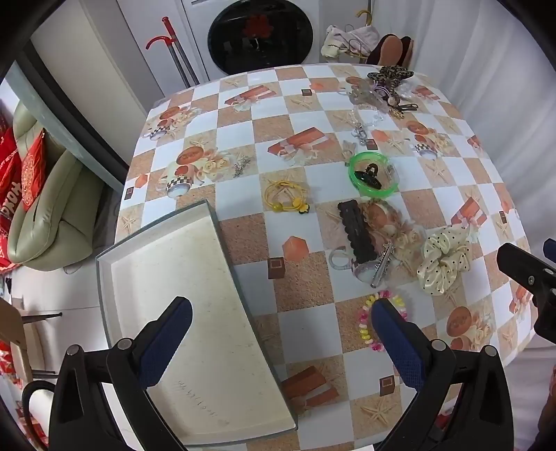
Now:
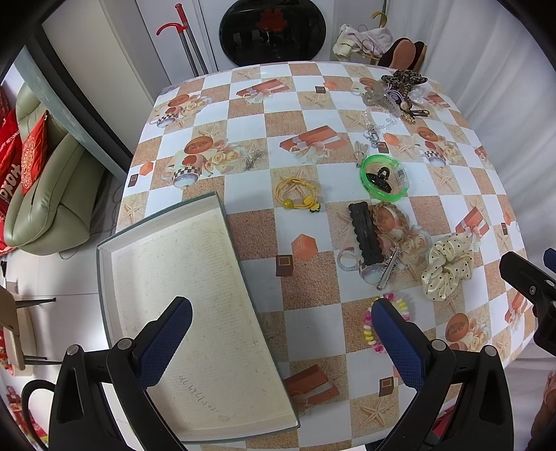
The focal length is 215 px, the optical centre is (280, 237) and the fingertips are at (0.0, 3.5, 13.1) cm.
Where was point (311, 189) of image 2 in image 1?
[299, 191]
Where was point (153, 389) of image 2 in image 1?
[153, 390]
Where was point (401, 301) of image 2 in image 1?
[397, 298]
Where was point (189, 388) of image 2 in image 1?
[188, 393]
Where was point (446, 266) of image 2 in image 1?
[442, 259]
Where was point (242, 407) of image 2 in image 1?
[240, 411]
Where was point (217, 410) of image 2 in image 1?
[216, 415]
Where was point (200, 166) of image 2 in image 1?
[192, 175]
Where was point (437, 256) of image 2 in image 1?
[432, 250]
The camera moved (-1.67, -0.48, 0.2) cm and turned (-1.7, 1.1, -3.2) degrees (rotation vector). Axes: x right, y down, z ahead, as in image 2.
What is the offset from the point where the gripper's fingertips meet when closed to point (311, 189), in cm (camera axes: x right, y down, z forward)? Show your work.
Same point in image 1: (299, 191)
Lens distortion: small
With the camera's turn undone = (299, 191) rotated by (1.7, -1.1, 3.2) degrees = (298, 185)
Parallax in x = 298 - 311 = -13 px
Pixels from centre = 298 - 280 = 18 px
Depth = (focal length * move right - pixels from centre * move ahead) / parallax = (215 * (-1.67) - 18 * 0.2) / (-13) = (-359.05 - 3.6) / (-13) = -362.65 / (-13) = 27.9 cm
Right of the camera ~ 4.1 cm
Down from the camera ~ -6.4 cm
Offset = (right, down, depth) - fingertips = (4.1, -6.4, 27.9) - (0.0, 3.5, 13.1) = (4.1, -9.9, 14.8) cm
Between the fingers? no
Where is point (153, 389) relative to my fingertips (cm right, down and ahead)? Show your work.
Same point in image 1: (153, 390)
Lens distortion: too large to triangulate
Depth by eye ~ 19.6 cm
Right of the camera ~ -17.0 cm
Down from the camera ~ 20.5 cm
Offset = (right, down, depth) - fingertips = (-17.0, 20.5, 19.6) - (0.0, 3.5, 13.1) = (-17.0, 17.0, 6.5) cm
Between the fingers? no
